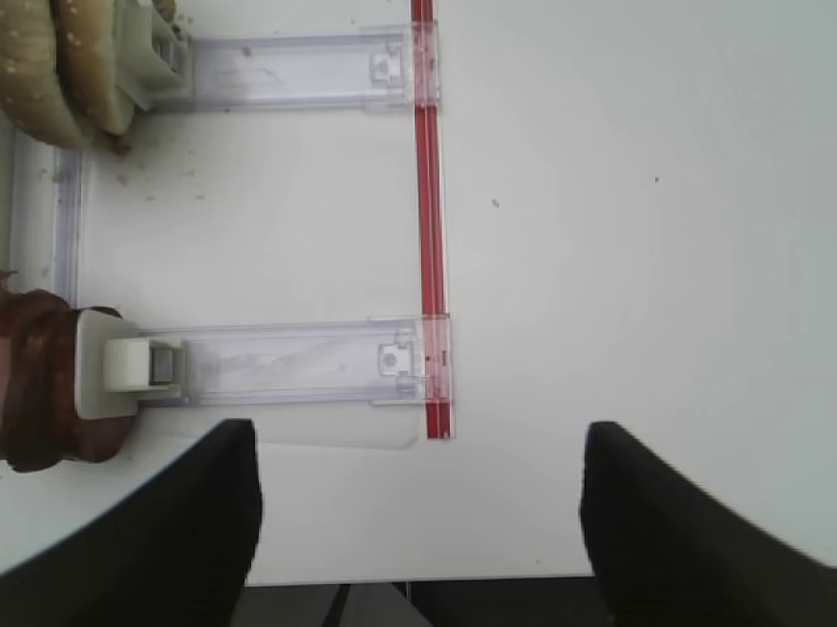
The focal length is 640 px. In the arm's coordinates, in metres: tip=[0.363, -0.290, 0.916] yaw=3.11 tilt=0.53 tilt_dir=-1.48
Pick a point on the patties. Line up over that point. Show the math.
Patties: at (41, 380)
Where the gripper would land: (444, 423)
Gap right in the image ~ -0.141 m
Gap up in the image ~ 0.018 m
Image right, in the arm's axes = (cos(yaw), sin(yaw)) = (cos(3.11), sin(3.11)) = (-1.000, 0.032)
Image up, in the arm's axes = (-sin(yaw), cos(yaw)) = (-0.032, -1.000)
Move = gap right * image right + gap up * image up = -0.141 * (-1.000, 0.032) + 0.018 * (-0.032, -1.000) = (0.140, -0.023) m
Goal = tip + move = (0.363, -0.290) + (0.140, -0.023) = (0.503, -0.313) m
Distance to move = sqrt(0.140**2 + (-0.023)**2) = 0.142 m
Lined up before moving (within 0.02 m)? 0.142 >= 0.02, so no
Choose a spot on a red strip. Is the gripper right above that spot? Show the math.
Red strip: at (427, 208)
Where the gripper would land: (444, 423)
Gap right in the image ~ -0.008 m
Gap up in the image ~ 0.097 m
Image right, in the arm's axes = (cos(yaw), sin(yaw)) = (cos(3.11), sin(3.11)) = (-1.000, 0.032)
Image up, in the arm's axes = (-sin(yaw), cos(yaw)) = (-0.032, -1.000)
Move = gap right * image right + gap up * image up = -0.008 * (-1.000, 0.032) + 0.097 * (-0.032, -1.000) = (0.005, -0.097) m
Goal = tip + move = (0.363, -0.290) + (0.005, -0.097) = (0.368, -0.387) m
Distance to move = sqrt(0.005**2 + (-0.097)**2) = 0.097 m
Lined up (within 0.02 m)? 0.097 >= 0.02, so no
